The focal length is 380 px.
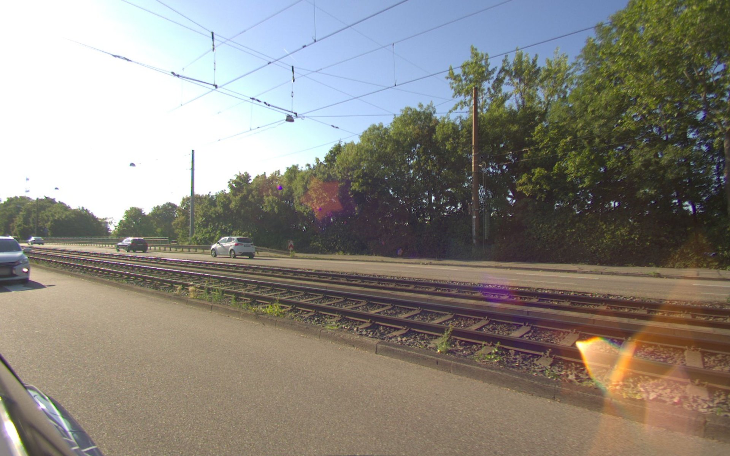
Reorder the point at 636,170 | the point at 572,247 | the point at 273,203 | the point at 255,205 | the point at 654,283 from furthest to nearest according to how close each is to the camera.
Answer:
the point at 255,205 → the point at 273,203 → the point at 572,247 → the point at 636,170 → the point at 654,283

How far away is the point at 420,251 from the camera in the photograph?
2799 centimetres

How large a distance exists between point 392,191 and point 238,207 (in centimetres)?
1897

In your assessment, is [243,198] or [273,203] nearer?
[273,203]

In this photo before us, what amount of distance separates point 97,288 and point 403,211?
22511 millimetres

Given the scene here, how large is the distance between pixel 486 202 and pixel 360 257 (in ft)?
34.5

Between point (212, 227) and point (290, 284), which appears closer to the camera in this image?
point (290, 284)

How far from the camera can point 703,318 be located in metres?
6.79

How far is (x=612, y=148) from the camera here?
23.8 metres

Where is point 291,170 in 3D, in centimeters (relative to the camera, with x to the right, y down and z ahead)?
(-750, -599, 4153)

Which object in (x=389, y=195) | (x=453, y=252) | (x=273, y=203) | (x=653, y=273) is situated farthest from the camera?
(x=273, y=203)

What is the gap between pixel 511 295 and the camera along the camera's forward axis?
9165mm

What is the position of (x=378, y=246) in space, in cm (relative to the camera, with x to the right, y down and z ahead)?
(154, 156, 3013)

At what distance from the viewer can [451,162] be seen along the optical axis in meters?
28.2

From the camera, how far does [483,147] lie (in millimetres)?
29166

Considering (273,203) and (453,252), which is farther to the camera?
(273,203)

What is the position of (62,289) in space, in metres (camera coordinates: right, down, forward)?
(-8.08, 1.67, 10.33)

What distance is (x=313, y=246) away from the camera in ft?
113

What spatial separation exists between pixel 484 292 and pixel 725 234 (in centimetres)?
1668

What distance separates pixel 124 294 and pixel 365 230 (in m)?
22.5

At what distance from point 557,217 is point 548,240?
148 cm

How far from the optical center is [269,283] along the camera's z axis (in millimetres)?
11333

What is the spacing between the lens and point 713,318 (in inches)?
267
